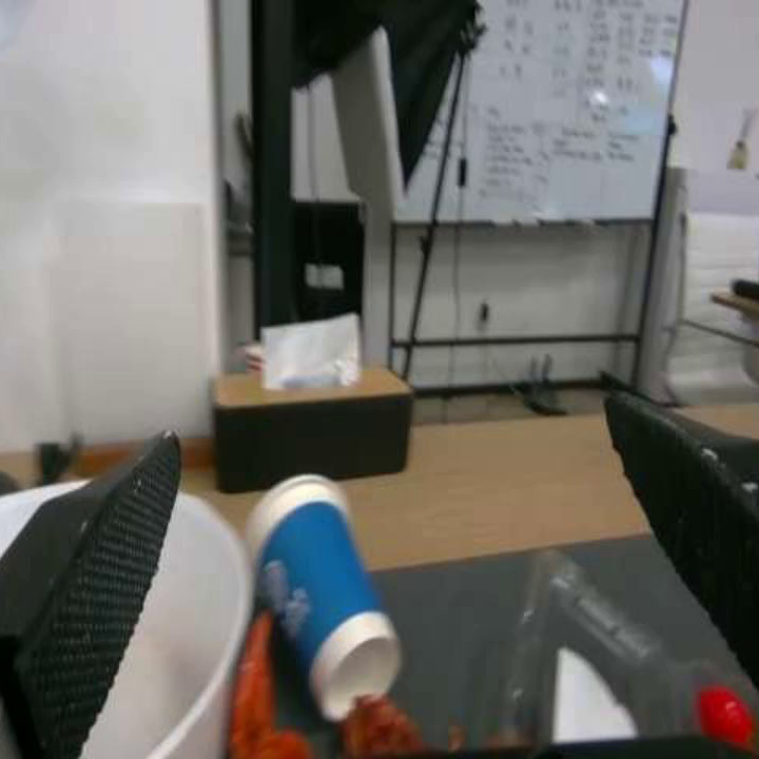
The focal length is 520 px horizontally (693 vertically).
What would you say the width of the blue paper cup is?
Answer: 0.064 meters
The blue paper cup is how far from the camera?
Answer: 0.326 meters
